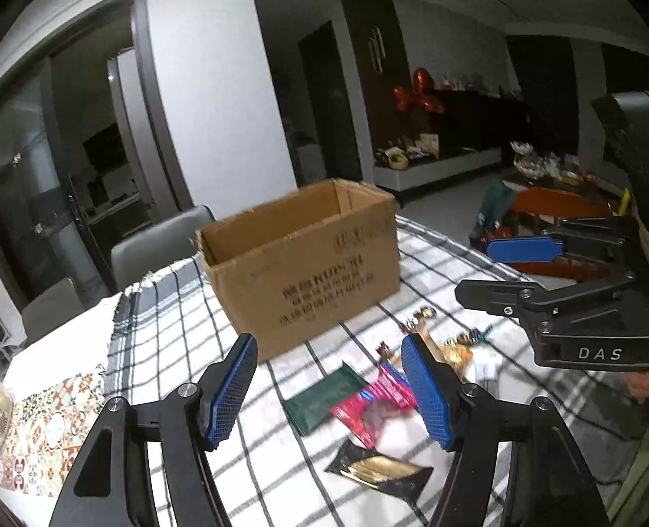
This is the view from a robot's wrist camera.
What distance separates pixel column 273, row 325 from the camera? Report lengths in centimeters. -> 30.1 centimeters
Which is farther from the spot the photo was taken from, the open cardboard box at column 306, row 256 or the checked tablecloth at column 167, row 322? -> The checked tablecloth
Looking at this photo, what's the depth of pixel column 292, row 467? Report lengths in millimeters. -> 200 millimeters
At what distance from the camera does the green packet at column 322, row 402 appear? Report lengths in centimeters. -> 25.0 centimeters
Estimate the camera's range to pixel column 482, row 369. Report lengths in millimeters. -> 233 millimeters
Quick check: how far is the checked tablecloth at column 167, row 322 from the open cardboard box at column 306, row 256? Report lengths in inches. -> 13.5 inches
